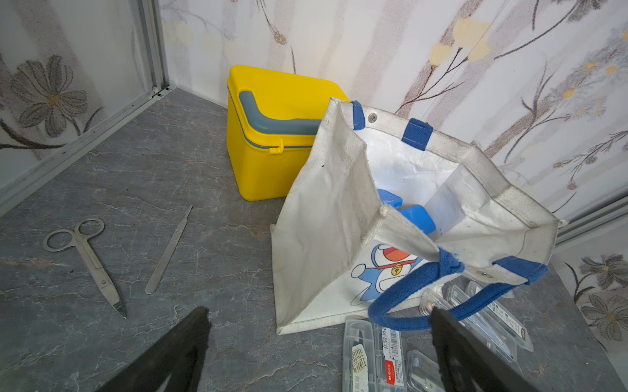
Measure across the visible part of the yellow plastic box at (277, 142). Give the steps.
Actual span ≈ 20.2 cm
Opposite edges: (268, 198), (290, 74)
Apparent span = √((290 - 268)² + (198 - 74)²) = 126 px
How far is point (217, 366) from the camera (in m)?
0.242
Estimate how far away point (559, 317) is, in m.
0.502
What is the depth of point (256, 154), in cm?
29.5
